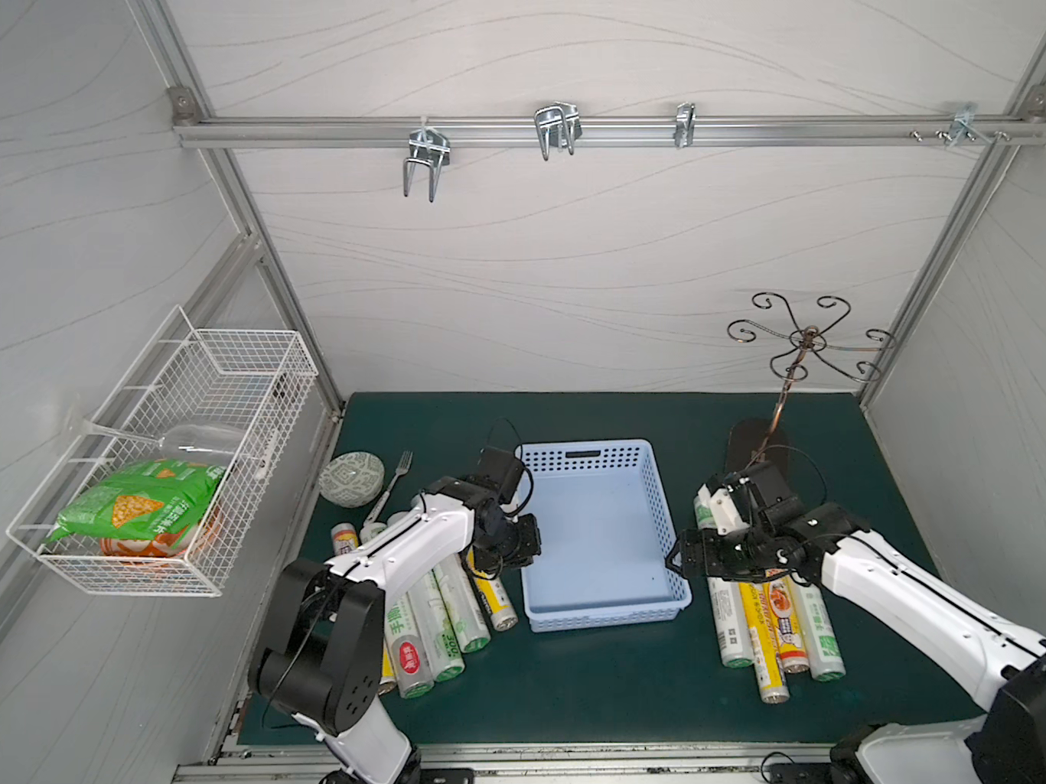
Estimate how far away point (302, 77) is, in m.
0.790
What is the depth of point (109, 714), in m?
0.663
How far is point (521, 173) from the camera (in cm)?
89.9
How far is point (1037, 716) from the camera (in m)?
0.407
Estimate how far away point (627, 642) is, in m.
0.902
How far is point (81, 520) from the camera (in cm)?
53.2
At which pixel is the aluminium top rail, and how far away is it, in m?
(570, 130), 0.755 m
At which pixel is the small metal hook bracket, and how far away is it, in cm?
(964, 123), 78.4 cm
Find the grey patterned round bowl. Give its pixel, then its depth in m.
(347, 479), 1.064 m
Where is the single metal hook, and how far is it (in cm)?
(683, 135), 79.4 cm
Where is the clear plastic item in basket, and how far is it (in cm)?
(203, 443), 63.7 cm
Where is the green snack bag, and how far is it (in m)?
(148, 507), 0.551 m
